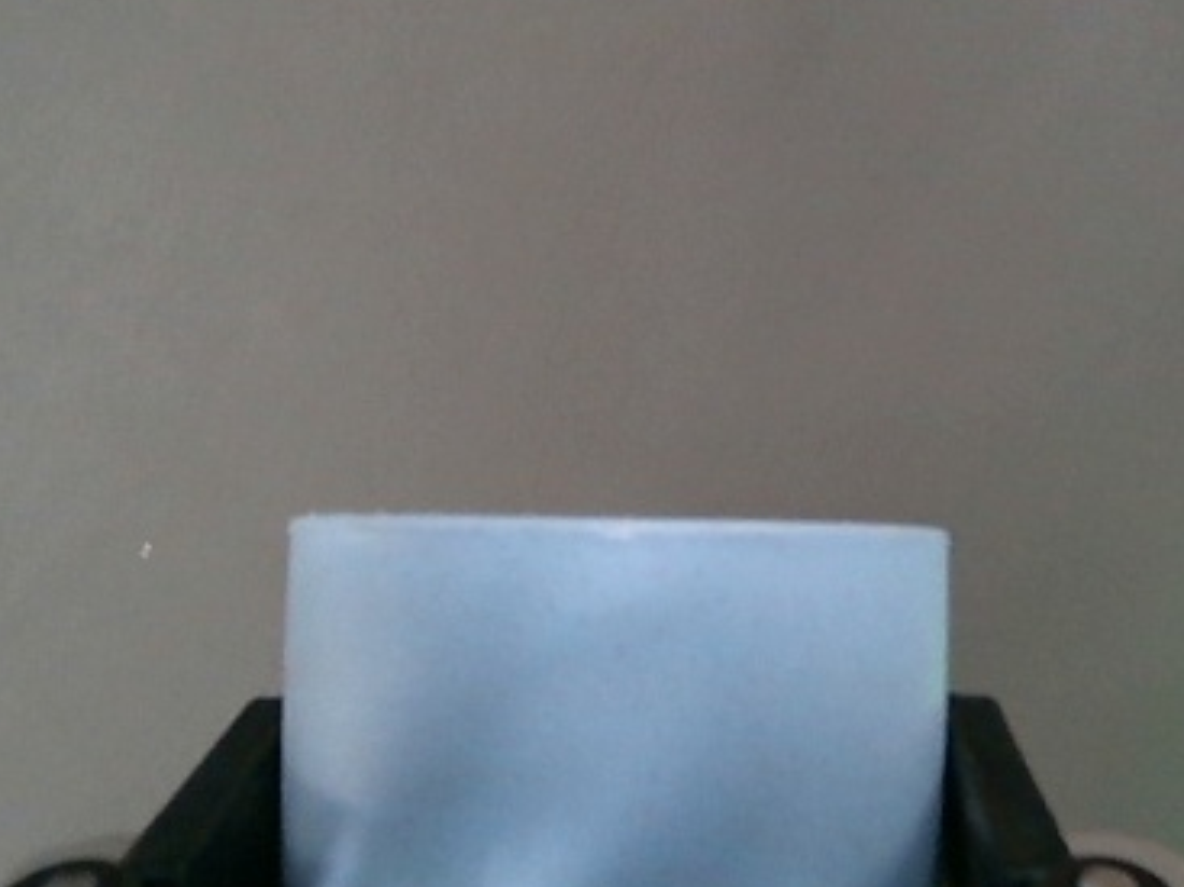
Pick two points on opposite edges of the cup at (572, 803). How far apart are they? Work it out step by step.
Real span ≈ 6.9 cm
Edge pixels: (284, 800), (936, 807)
Span in the image = √((936 − 284)² + (807 − 800)²) = 652 px
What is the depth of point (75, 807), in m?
0.572
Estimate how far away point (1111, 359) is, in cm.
53.7
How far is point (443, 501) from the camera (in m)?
0.541
